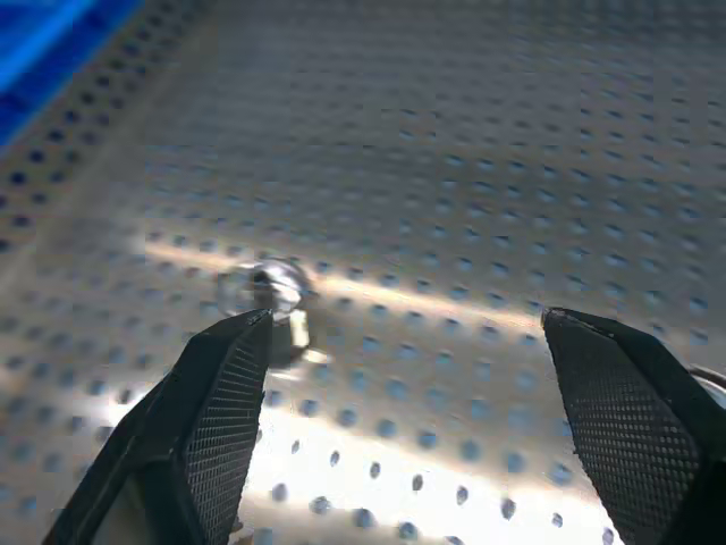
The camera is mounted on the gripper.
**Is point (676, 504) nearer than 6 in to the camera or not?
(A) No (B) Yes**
(B) Yes

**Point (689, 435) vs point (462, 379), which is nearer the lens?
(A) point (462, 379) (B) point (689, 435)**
(B) point (689, 435)

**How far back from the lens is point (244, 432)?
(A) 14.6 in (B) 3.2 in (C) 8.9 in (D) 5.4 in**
(B) 3.2 in

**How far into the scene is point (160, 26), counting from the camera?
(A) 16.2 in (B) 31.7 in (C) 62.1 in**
(A) 16.2 in

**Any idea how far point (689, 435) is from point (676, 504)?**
0.4 in.

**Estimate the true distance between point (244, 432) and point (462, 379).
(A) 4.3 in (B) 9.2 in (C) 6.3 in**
(C) 6.3 in

